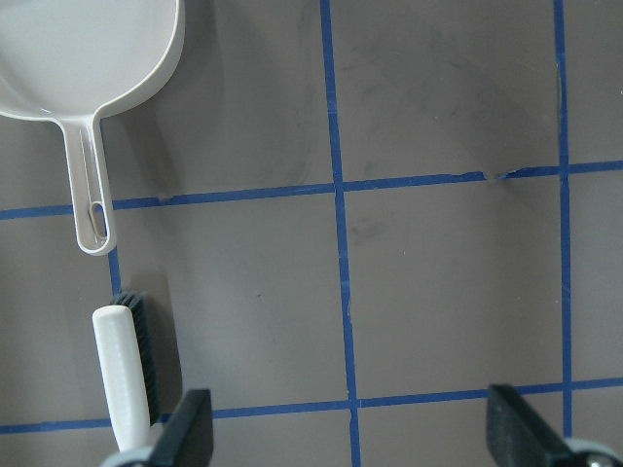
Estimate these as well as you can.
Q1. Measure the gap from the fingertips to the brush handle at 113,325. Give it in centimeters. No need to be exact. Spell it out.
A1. thirty-four centimetres

